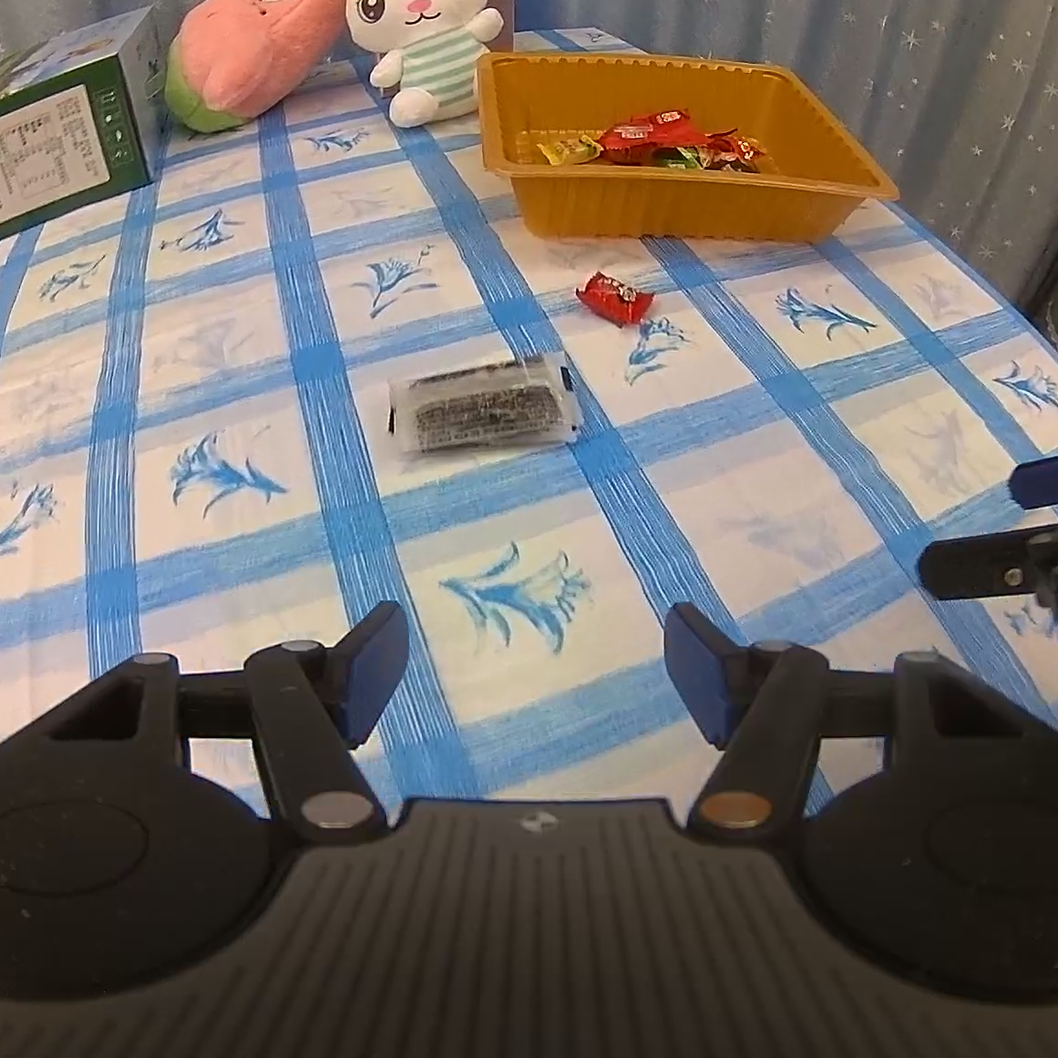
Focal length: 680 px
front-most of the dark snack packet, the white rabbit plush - The dark snack packet
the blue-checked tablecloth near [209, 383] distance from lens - 34.4 centimeters
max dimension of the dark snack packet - 8.7 centimeters
